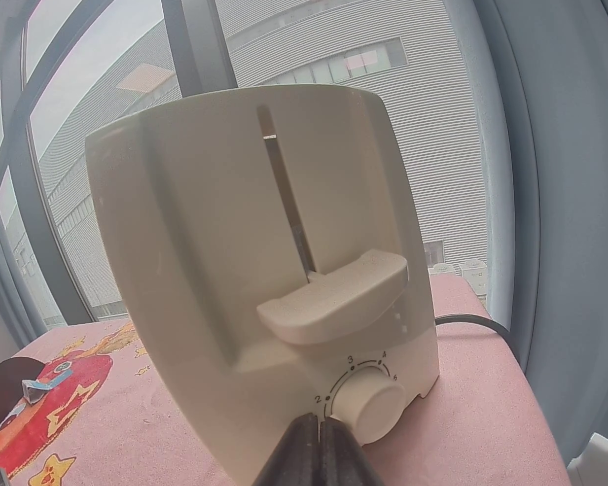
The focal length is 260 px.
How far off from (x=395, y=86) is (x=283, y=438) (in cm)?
64.3

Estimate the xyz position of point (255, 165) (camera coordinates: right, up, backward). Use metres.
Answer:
(-0.014, 0.023, -0.076)

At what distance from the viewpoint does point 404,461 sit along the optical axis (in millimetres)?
85

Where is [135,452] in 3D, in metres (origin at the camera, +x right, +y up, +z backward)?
(-0.122, -0.139, -0.122)

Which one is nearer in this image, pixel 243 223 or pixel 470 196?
pixel 243 223

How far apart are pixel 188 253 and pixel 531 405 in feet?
0.56

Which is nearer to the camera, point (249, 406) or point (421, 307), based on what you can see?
point (249, 406)

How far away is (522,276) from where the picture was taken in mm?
352

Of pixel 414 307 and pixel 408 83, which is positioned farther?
pixel 408 83

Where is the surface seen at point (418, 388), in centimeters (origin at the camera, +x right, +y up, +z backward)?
(6.0, -7.4, -11.2)

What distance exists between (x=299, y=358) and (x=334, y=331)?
0.94 inches

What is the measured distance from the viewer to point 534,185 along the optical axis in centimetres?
30.8

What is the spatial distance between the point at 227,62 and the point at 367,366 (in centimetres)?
77.9

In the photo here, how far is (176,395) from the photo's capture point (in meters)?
0.07

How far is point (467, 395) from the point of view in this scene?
10.8cm

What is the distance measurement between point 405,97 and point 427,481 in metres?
0.63

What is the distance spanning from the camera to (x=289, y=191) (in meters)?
0.08

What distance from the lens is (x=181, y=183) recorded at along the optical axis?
0.213 ft

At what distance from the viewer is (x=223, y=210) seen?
0.07m

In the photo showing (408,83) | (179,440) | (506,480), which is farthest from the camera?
(408,83)

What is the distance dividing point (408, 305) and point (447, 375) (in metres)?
0.07

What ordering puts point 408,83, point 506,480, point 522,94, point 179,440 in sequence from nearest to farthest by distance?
point 506,480, point 179,440, point 522,94, point 408,83

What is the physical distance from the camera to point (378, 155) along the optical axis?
9.8 centimetres
